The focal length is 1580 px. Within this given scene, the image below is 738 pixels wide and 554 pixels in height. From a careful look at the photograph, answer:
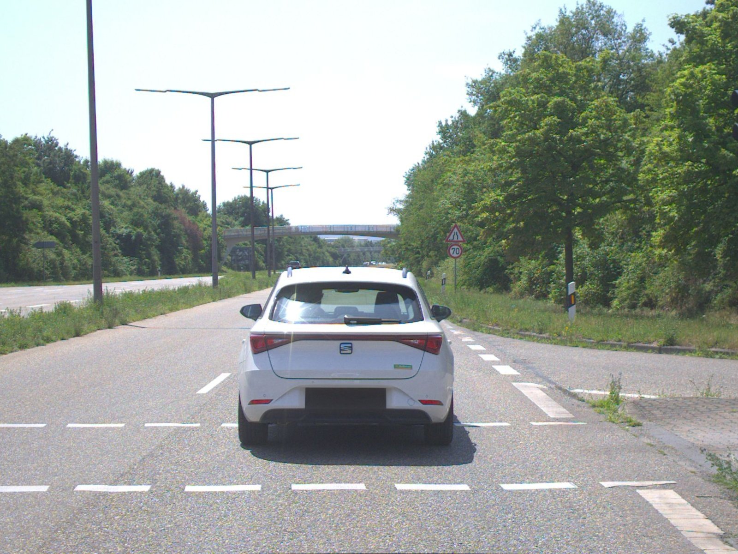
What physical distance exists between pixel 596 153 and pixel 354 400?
32.5 metres

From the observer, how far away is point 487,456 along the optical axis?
12.1 m

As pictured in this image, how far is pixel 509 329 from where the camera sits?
32.3 meters

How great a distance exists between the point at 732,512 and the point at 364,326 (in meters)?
3.20

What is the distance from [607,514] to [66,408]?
25.8 feet

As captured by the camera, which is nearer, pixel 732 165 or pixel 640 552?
pixel 640 552

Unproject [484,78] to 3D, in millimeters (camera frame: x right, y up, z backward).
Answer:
(5755, 9847, -78777)

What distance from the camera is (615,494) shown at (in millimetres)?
10291

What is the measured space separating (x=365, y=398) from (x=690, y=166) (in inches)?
965

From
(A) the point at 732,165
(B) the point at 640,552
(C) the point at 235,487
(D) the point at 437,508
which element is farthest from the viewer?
(A) the point at 732,165

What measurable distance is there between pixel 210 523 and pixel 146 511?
19.0 inches

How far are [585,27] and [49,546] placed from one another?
69814mm

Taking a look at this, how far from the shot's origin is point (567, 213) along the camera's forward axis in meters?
42.5

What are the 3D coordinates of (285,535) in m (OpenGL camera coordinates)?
(-0.46, -1.41, -8.72)

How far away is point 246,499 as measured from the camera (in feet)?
32.9

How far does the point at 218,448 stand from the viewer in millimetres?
12440

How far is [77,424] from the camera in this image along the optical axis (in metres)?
14.4

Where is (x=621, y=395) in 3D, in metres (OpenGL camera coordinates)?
(2.80, -1.30, -17.47)

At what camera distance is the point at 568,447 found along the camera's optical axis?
41.9 ft

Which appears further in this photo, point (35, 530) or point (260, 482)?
point (260, 482)

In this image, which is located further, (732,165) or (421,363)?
(732,165)

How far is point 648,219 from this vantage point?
4205cm

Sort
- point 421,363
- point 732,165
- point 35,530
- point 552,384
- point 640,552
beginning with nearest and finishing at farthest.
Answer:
point 640,552 < point 35,530 < point 421,363 < point 552,384 < point 732,165
